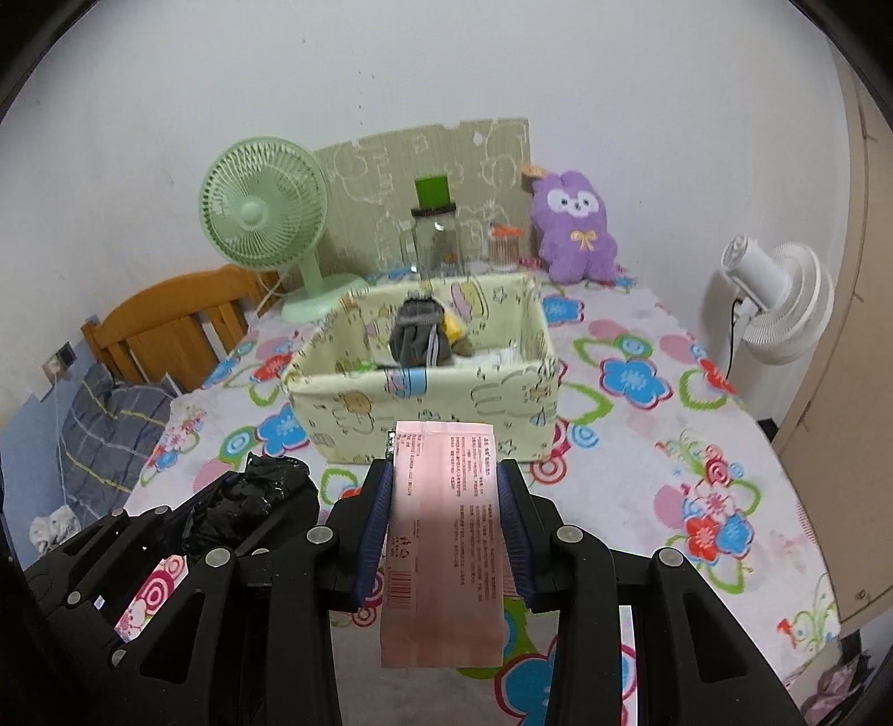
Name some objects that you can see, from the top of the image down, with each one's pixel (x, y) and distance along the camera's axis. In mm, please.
1. green fan: [264, 201]; 375 mm
2. purple plush toy: [570, 218]; 481 mm
3. glass jar: [432, 244]; 499 mm
4. gray glove: [418, 338]; 282 mm
5. black plastic bag: [241, 503]; 109 mm

